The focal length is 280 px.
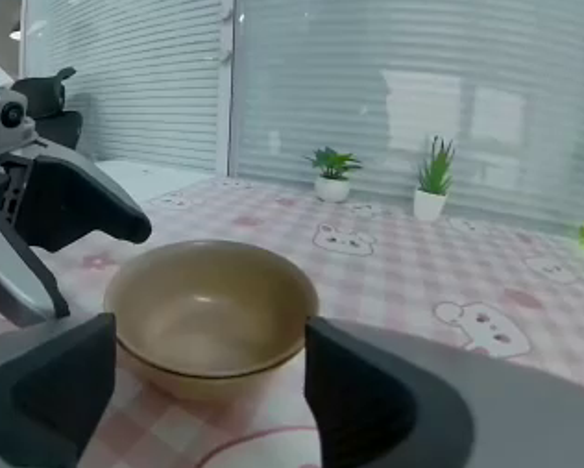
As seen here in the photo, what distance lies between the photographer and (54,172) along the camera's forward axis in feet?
0.456

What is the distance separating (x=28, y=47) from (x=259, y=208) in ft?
4.328

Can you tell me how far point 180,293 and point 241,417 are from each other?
84 millimetres

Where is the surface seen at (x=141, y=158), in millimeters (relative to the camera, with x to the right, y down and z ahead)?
(-433, -216, 703)

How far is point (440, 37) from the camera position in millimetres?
439

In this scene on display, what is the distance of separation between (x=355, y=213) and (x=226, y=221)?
0.221 metres

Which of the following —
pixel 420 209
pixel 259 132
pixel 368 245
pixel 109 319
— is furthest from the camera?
pixel 259 132

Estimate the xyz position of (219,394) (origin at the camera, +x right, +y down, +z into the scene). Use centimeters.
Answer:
(-3.1, 8.0, 12.7)

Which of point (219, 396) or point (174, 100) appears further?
point (174, 100)

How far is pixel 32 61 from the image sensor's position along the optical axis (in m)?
0.694

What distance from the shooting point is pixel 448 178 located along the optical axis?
0.464 metres

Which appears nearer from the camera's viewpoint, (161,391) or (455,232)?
(161,391)

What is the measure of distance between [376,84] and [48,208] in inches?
22.16

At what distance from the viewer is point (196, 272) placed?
18.2 cm

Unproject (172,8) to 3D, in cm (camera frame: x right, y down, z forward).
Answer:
(-27.4, -57.6, 51.8)

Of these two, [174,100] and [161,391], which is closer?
[161,391]

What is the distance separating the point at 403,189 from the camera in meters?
0.561

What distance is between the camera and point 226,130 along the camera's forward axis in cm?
59.4

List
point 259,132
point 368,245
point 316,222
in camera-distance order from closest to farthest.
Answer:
point 368,245 < point 316,222 < point 259,132

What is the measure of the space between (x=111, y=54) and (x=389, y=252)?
893mm

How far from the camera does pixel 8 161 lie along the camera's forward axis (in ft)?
0.359

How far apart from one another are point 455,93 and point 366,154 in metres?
0.206

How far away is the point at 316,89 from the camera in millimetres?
531
